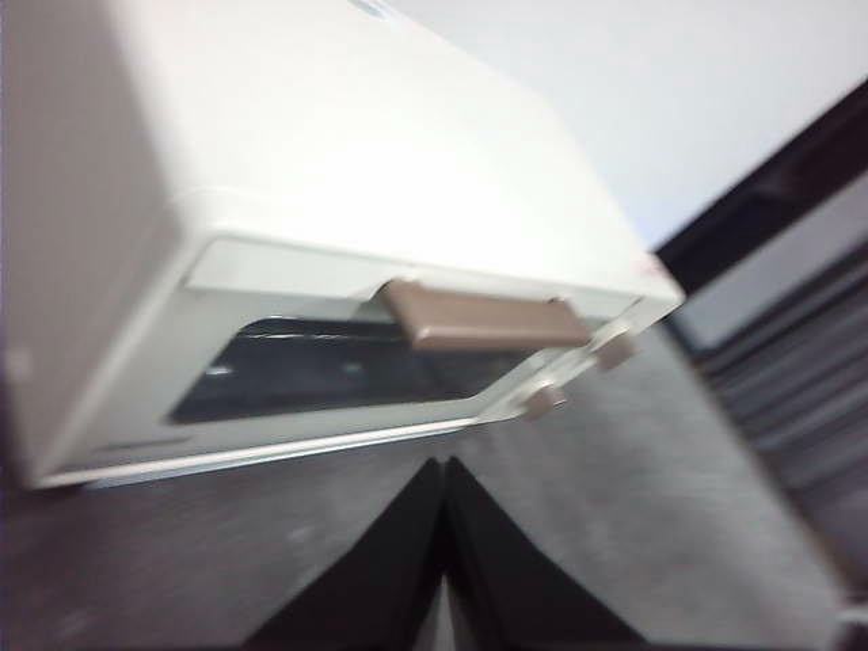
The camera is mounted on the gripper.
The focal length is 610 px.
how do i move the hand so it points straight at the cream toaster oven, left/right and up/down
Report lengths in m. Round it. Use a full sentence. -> The gripper is lined up with the cream toaster oven once it moves 0.05 m to the left and 0.03 m up.
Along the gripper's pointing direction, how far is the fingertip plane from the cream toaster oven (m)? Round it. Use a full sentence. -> The gripper's remaining advance to be level with the cream toaster oven is 0.09 m.
